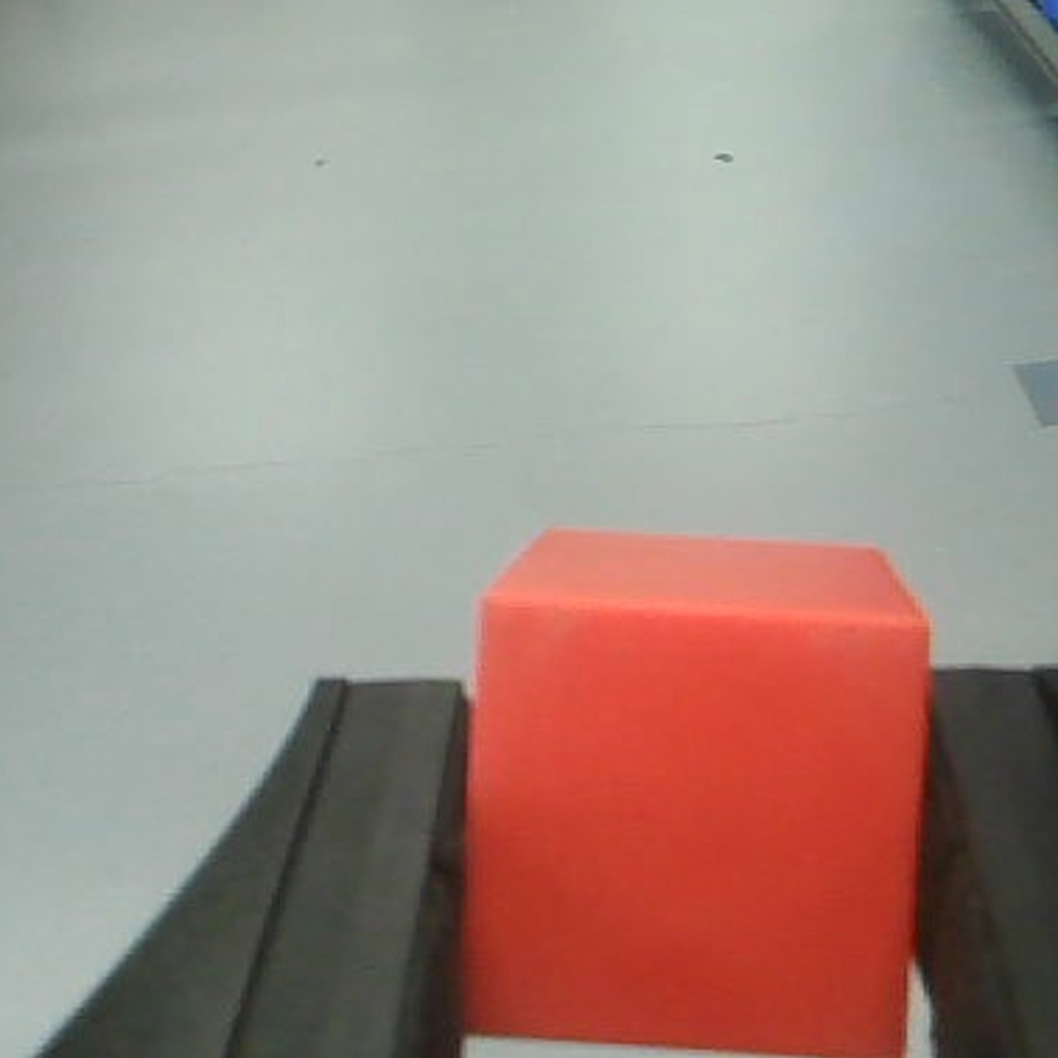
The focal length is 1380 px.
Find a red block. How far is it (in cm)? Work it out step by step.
Pixel: (698, 726)
Edges: (678, 1044), (712, 541)
Span in pixels = √((712 − 678)² + (1044 − 541)²) = 504 px
Real span ≈ 4.2 cm
Distance from the camera = focal length × real span / span in pixels = 1380 × 4.2 / 504 = 11.5 cm
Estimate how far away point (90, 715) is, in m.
1.419
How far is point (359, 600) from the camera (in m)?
1.507
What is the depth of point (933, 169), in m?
2.112
